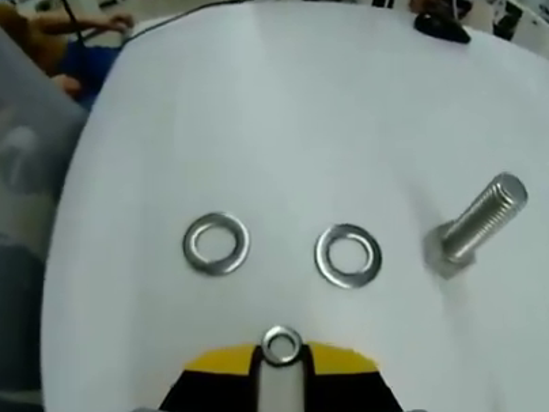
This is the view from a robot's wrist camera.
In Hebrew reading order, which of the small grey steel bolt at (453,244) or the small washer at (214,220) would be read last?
The small washer
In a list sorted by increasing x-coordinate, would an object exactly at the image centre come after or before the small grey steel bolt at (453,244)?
Before
